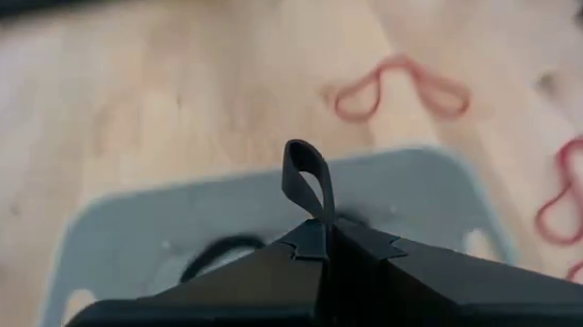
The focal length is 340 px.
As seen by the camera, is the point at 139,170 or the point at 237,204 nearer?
the point at 237,204

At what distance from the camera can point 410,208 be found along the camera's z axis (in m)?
0.20

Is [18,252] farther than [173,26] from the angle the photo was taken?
No

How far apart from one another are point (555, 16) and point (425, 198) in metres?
0.25

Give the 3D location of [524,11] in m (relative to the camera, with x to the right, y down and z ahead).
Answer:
(0.212, -0.139, 0.311)

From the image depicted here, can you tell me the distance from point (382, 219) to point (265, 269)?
16.7 cm

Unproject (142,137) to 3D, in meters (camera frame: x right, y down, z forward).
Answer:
(-0.125, -0.022, 0.287)

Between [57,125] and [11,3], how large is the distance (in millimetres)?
207

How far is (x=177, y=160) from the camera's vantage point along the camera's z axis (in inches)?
10.63

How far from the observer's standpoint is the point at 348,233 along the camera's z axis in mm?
84

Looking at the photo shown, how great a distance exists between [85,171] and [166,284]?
13.0 centimetres

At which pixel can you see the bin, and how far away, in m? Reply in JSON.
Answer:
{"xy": [414, 185], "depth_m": 0.180}

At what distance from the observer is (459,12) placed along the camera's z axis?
0.32 metres

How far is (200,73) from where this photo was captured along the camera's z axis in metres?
0.32

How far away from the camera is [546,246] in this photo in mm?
205

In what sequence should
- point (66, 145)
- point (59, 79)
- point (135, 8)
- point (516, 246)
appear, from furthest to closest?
point (135, 8) → point (59, 79) → point (66, 145) → point (516, 246)

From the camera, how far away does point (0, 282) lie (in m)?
0.23

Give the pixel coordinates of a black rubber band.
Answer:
[307, 180]

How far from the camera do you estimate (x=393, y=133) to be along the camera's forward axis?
0.26 metres
